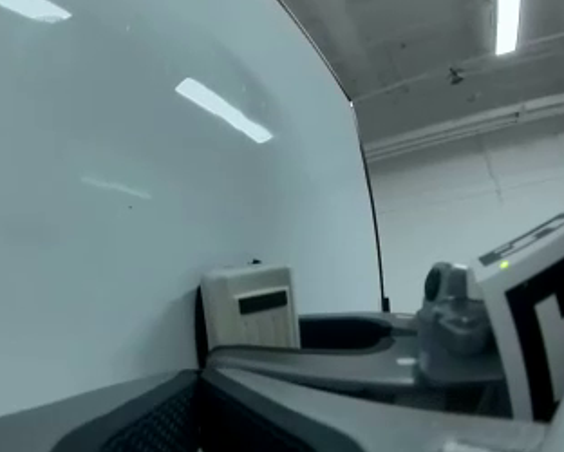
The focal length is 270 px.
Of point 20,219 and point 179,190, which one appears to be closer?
point 20,219

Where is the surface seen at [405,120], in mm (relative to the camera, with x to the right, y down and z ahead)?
(1474, -1187, 3148)

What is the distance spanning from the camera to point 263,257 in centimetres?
25.1

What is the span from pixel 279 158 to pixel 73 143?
0.232 m

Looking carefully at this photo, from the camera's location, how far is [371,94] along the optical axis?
3.370 meters

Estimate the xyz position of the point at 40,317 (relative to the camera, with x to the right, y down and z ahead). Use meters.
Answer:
(-0.103, 0.042, 0.085)

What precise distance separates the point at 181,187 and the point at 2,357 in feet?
0.474

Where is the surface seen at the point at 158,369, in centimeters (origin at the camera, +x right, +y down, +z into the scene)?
(-6.8, 8.7, 13.8)

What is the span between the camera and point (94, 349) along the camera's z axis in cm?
10.6

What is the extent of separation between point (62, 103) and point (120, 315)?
0.122m

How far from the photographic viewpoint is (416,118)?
3105 mm

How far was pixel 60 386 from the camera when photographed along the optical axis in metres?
0.087

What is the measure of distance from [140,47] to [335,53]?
11.046 ft

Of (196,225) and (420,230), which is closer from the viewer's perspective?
(196,225)

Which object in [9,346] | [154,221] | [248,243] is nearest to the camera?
[9,346]

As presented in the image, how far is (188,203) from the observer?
179mm

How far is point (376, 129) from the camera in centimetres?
328.7

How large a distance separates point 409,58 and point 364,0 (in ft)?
2.725

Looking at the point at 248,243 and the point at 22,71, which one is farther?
the point at 248,243

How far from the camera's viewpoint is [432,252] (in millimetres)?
2927

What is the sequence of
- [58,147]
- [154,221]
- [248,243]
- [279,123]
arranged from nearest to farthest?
[58,147] → [154,221] → [248,243] → [279,123]

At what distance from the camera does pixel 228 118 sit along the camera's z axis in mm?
240

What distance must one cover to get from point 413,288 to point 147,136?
10.479 feet
